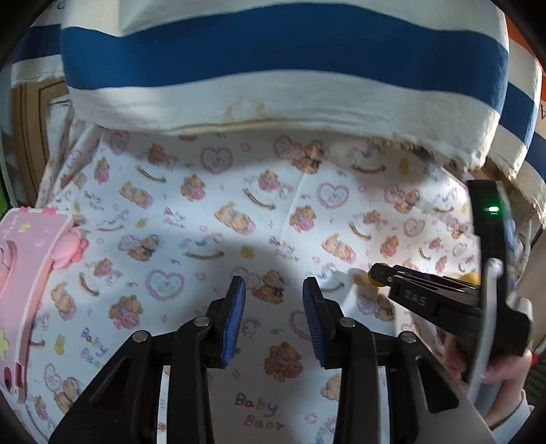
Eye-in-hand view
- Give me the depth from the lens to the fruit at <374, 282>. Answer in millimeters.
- 214 mm
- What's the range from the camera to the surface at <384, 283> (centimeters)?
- 18.4 cm
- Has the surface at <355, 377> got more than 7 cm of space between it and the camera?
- Nope
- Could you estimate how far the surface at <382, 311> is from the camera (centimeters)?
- 19.6 cm
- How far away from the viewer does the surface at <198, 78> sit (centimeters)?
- 11.7 cm
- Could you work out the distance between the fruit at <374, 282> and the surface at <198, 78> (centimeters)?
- 26.0 cm
